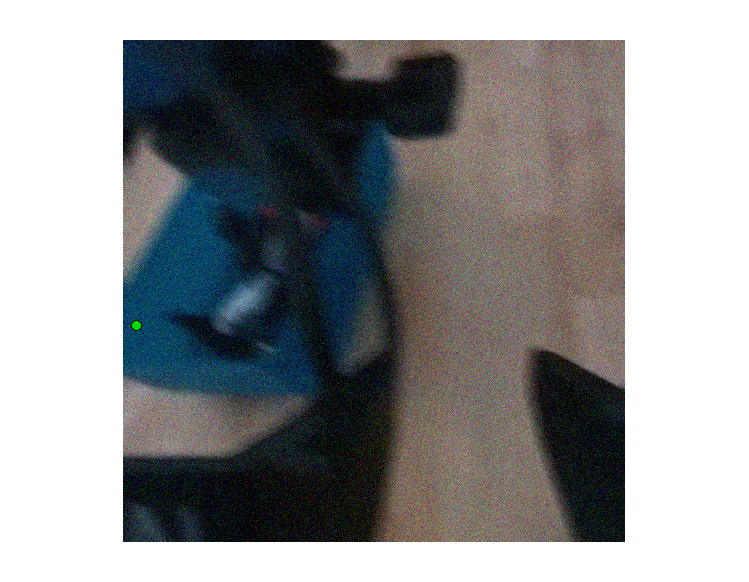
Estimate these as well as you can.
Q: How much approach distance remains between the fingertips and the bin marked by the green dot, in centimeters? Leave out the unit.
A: 22.6
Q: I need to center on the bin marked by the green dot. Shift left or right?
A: left
